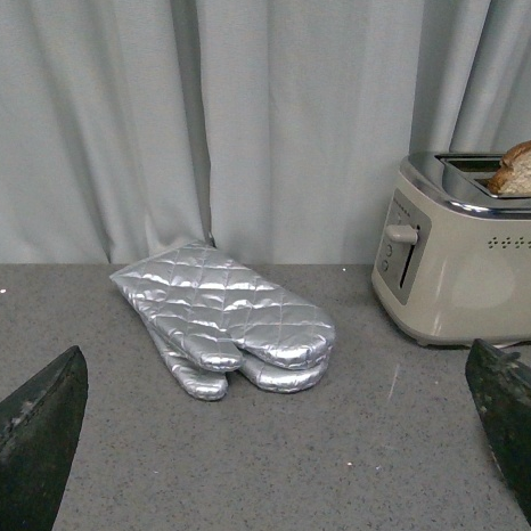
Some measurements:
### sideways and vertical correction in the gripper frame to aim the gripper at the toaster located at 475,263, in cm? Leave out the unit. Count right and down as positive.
(23.8, 15.1)

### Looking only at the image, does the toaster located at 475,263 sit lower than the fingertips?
no

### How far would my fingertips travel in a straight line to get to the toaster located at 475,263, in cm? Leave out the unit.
42.5

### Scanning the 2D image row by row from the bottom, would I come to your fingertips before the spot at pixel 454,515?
no

